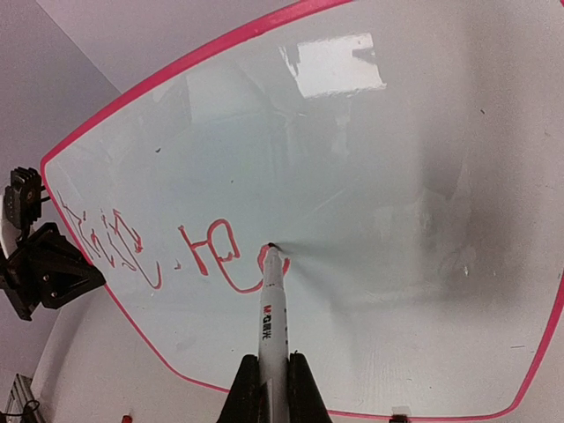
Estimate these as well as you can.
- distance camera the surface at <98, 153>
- 0.163 m
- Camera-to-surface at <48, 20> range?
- 0.473 m
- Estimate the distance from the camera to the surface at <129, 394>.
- 0.356 m
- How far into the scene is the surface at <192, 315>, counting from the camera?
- 0.217 m
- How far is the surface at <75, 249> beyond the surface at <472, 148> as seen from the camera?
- 0.166 m
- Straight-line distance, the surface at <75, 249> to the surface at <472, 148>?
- 0.319 m
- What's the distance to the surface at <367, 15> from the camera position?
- 0.079 m
